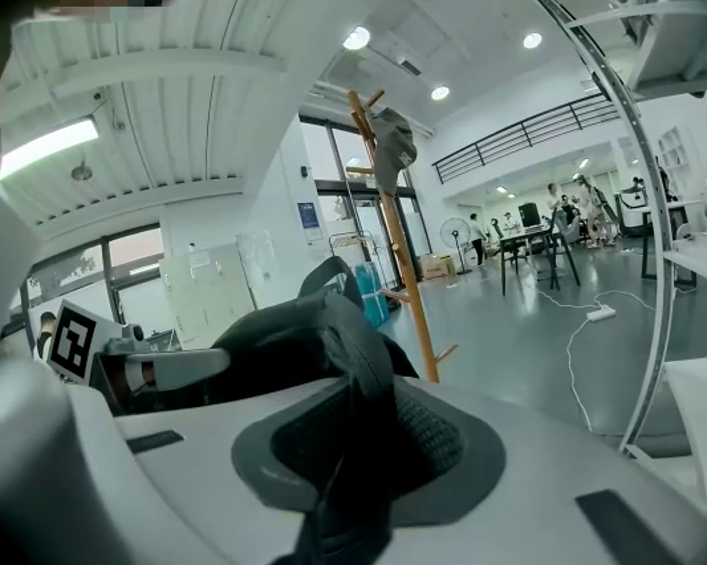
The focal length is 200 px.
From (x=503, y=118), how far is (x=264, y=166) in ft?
19.38

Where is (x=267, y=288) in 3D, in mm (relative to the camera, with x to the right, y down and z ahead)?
(-1059, 74, 2378)

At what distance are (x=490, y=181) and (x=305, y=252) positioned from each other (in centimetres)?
517.1

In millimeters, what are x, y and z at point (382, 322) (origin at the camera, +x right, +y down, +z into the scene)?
(408, 574, 2774)

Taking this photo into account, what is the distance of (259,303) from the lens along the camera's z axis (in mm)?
2299

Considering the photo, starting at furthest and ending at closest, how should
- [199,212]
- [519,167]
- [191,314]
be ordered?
[519,167], [199,212], [191,314]

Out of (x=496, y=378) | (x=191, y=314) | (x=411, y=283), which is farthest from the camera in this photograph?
(x=191, y=314)

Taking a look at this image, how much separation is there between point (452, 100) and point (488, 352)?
247.64 inches

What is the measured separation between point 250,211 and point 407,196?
419.7 cm

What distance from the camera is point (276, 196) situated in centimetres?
290.0

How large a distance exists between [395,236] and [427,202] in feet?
18.59

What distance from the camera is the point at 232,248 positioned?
2.18 metres

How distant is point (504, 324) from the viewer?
5.185 feet

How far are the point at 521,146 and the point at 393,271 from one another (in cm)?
473.8

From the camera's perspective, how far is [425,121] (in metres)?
4.78

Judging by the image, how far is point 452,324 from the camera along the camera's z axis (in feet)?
6.62

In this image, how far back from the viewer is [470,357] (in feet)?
4.42

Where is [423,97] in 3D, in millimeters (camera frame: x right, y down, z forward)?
(1713, -4776, 3835)

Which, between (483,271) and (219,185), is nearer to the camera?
(219,185)

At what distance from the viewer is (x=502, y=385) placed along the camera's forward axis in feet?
3.08

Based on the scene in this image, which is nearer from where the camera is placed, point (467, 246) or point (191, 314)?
point (191, 314)

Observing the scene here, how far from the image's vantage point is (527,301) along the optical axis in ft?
5.89

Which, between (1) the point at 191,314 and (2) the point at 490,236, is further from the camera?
(2) the point at 490,236
